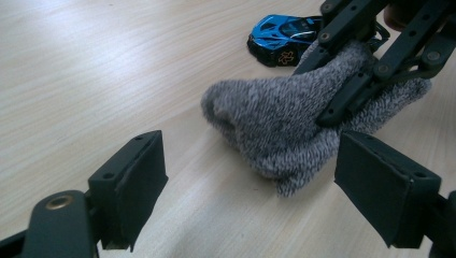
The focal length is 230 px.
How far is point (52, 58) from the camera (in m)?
0.224
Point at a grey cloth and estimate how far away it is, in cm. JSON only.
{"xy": [264, 111], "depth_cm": 13.0}
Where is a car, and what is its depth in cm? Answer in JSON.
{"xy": [284, 34], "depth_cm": 24.7}
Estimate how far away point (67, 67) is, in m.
0.218
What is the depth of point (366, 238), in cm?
14.4
